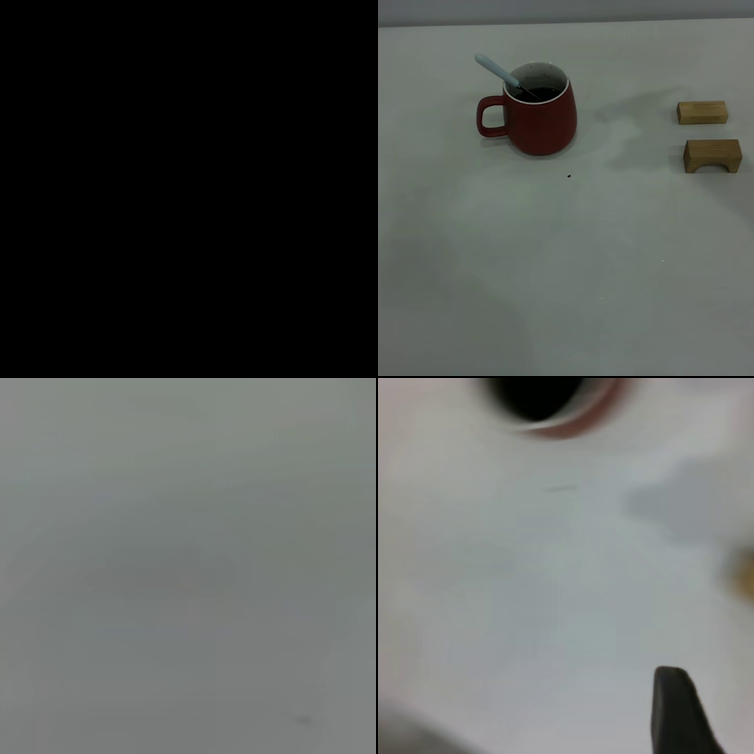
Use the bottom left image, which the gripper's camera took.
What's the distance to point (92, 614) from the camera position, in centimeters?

49.5

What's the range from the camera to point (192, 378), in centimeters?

54.0

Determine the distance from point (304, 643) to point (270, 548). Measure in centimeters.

4.6

